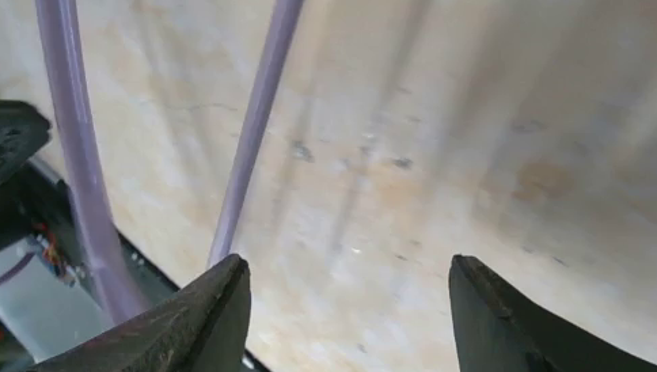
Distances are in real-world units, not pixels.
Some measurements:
What is the Euclidean distance between the spot at (482, 178) and the spot at (194, 288)?
7.7 centimeters.
What is the Euclidean distance between the spot at (621, 84) and the spot at (557, 293)?
6.3 centimeters.
What is the Euclidean distance between the spot at (99, 219) and the spot at (91, 258)?
4.7 centimeters.
camera to the spot at (99, 219) distance pls
37.1 centimeters.
Which sits in front relative to the camera, the spot at (158, 0) or the spot at (91, 258)?
The spot at (158, 0).
In this picture, how far from the camera is the spot at (482, 178)?
15.0 centimeters.
Give the depth of the spot at (194, 288) relative to the camera.
11.9 centimeters.
